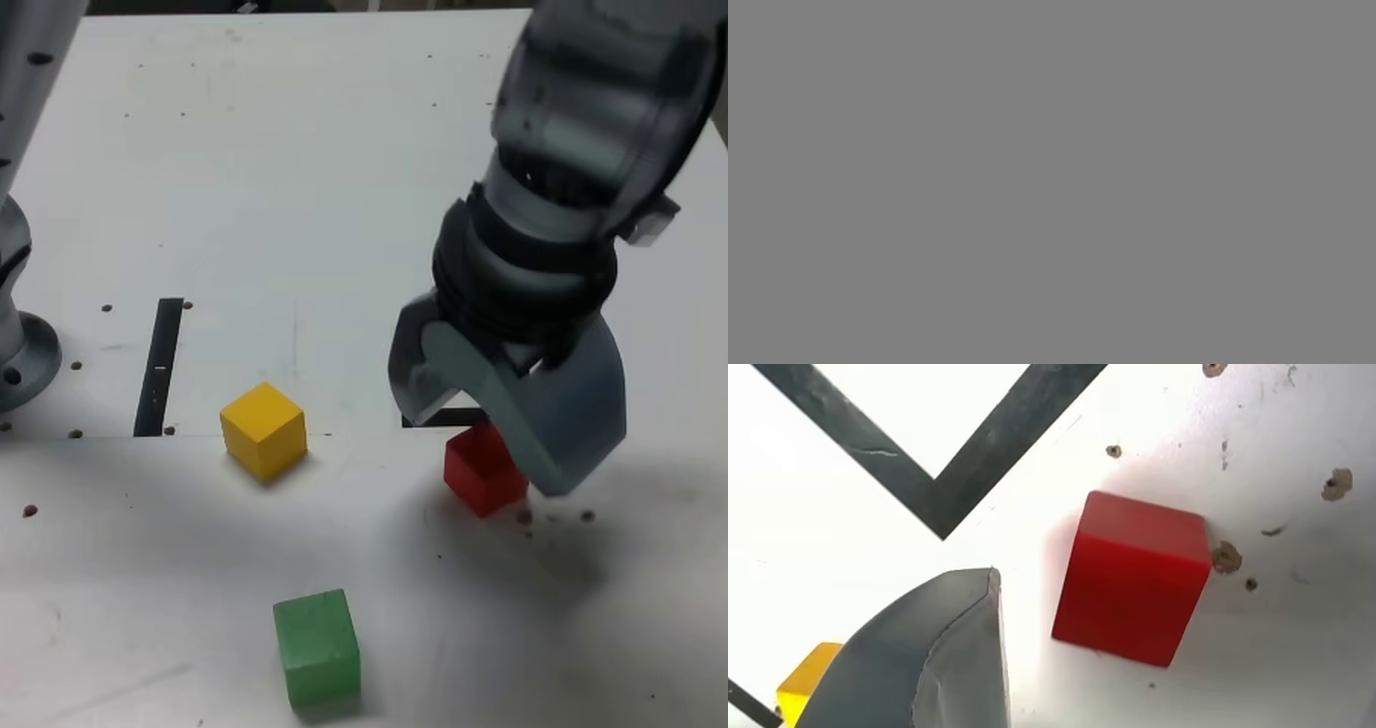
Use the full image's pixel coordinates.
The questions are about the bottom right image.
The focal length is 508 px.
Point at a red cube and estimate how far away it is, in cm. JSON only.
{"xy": [1129, 577], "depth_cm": 15.1}
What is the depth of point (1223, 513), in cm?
17.3
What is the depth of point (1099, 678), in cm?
22.5
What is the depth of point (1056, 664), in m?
0.226
